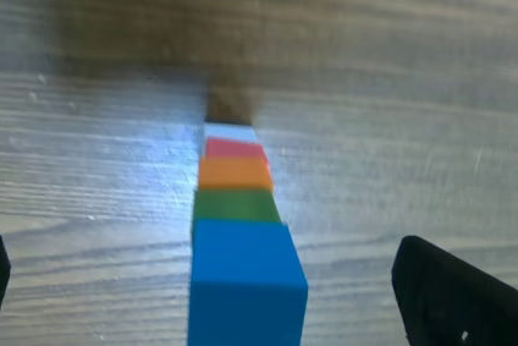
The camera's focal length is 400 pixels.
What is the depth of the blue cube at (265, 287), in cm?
9.0
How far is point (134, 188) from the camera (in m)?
0.220
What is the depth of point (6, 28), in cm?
19.8
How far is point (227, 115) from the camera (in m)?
0.207
